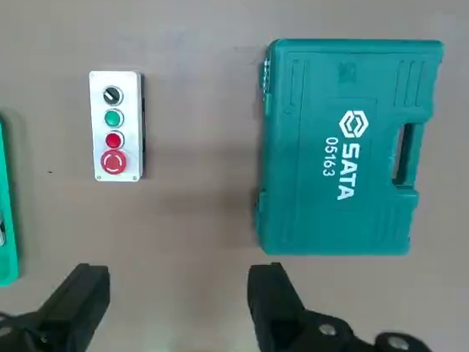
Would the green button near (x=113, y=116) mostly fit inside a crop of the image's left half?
Yes
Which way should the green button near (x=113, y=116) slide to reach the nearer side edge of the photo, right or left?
Left
